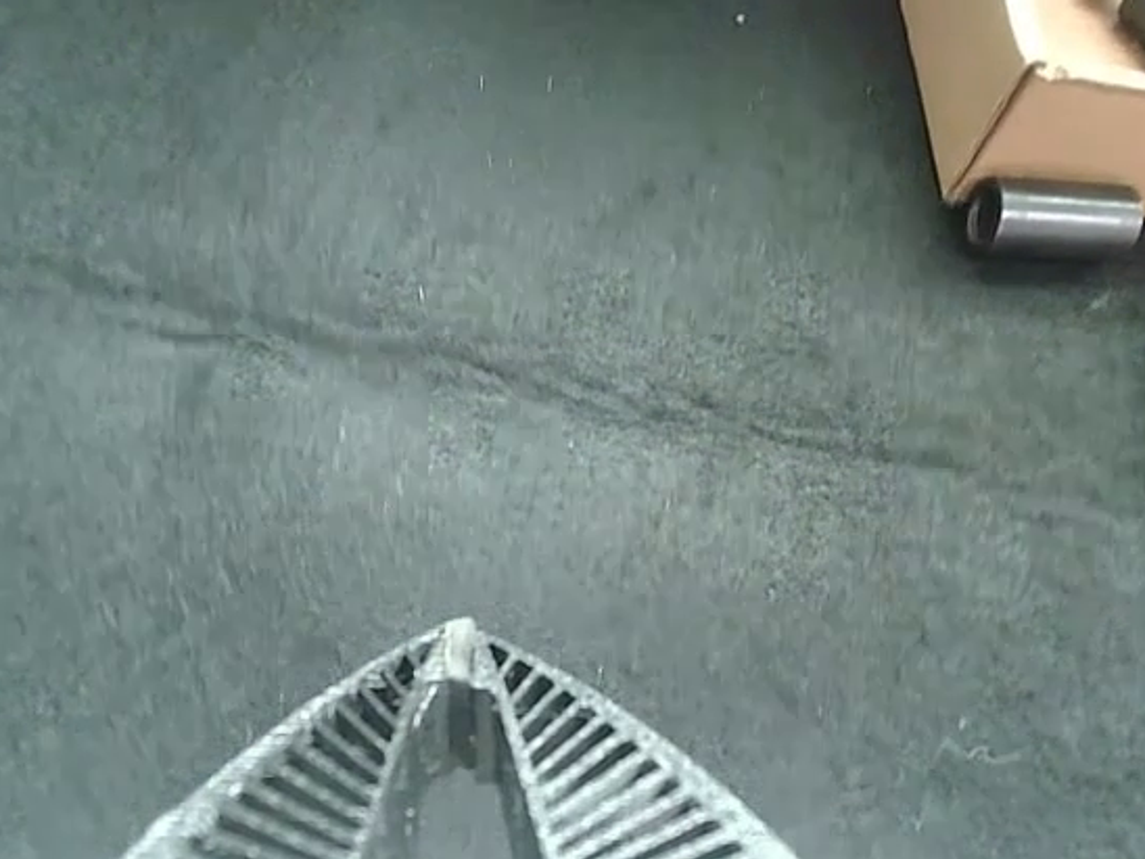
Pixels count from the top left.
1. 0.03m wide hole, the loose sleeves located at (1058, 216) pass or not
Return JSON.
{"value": true}
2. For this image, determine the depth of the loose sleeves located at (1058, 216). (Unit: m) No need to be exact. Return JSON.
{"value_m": 0.21}
